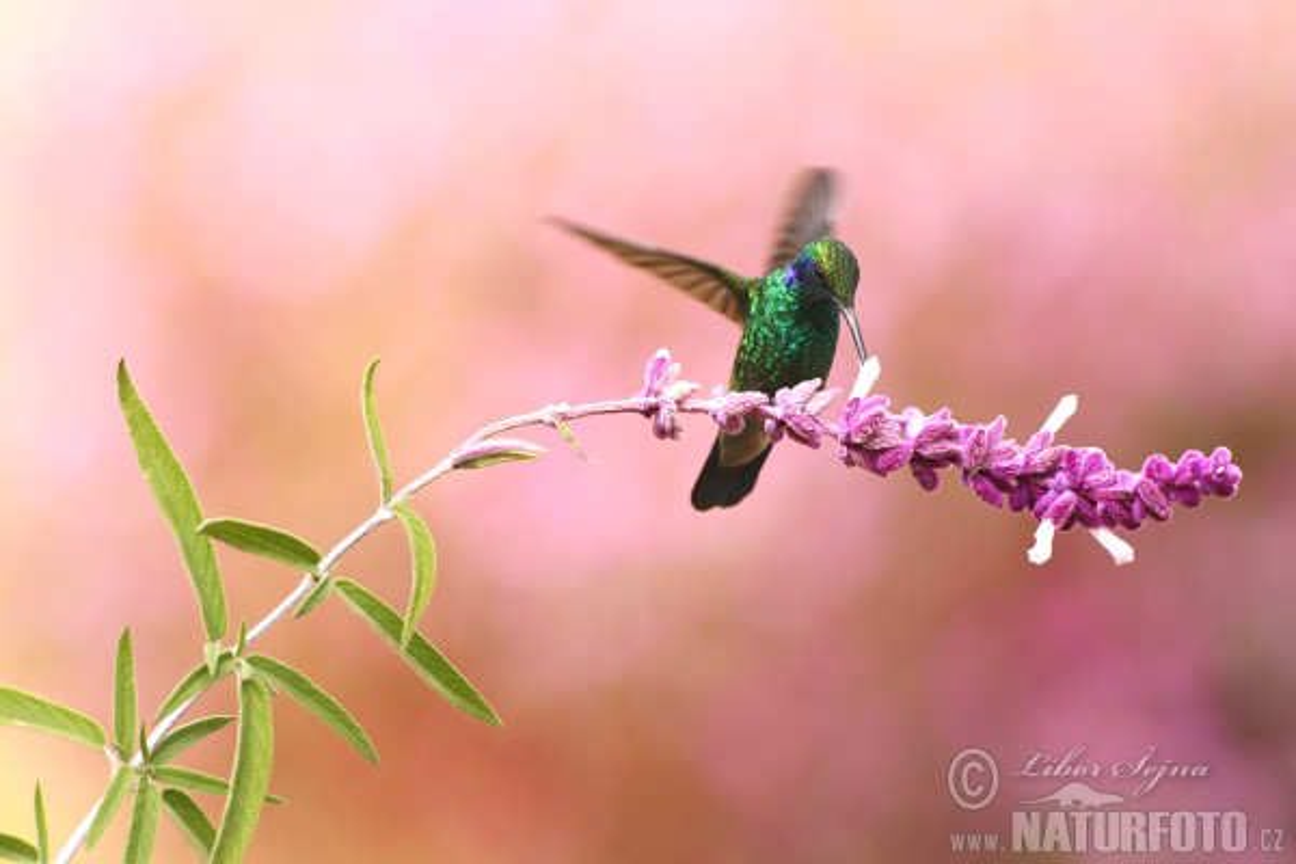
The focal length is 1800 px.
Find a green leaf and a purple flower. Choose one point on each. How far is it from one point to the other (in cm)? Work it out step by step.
Green leaf: at (176, 504), depth ≈ 52.8 cm
Purple flower: at (966, 450), depth ≈ 54.0 cm
Difference across the image ≈ 23.5 cm
Depth difference = 54.0 - 52.8 = 1.2 cm
Straight-line distance = sqrt(difference across the image^2 + depth difference^2) = sqrt(23.5^2 + 1.2^2) = 23.5 cm
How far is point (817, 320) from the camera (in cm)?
70.9
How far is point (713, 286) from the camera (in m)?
0.774
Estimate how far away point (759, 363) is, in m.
0.725
